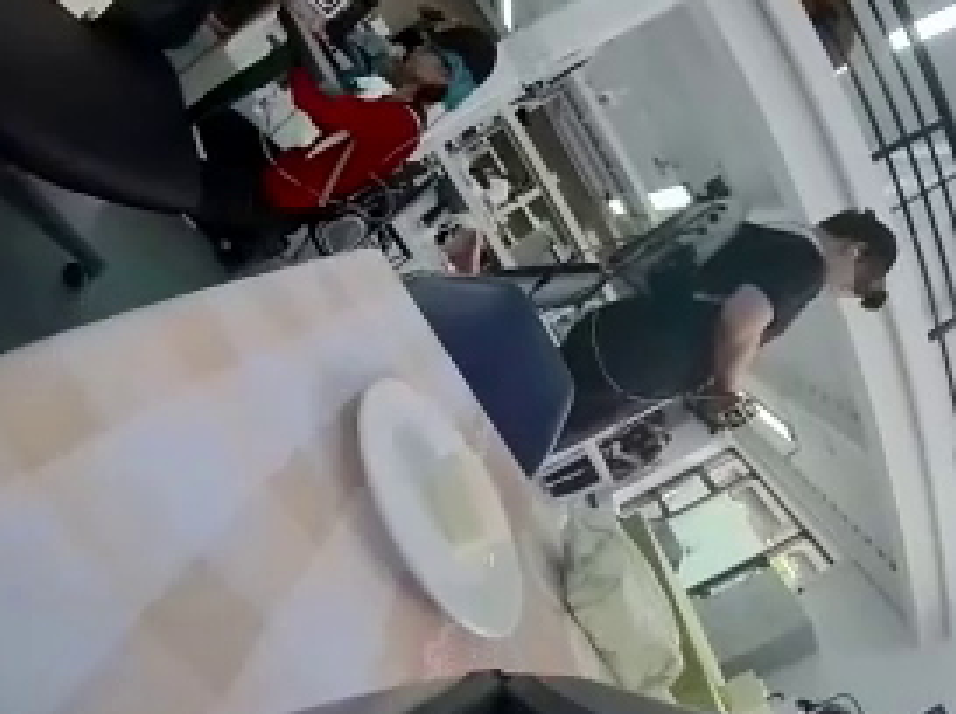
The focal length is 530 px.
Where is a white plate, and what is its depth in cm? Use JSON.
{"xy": [407, 432], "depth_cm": 28.9}
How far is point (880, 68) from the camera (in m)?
2.377
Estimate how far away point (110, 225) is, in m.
1.047
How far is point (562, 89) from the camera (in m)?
2.634
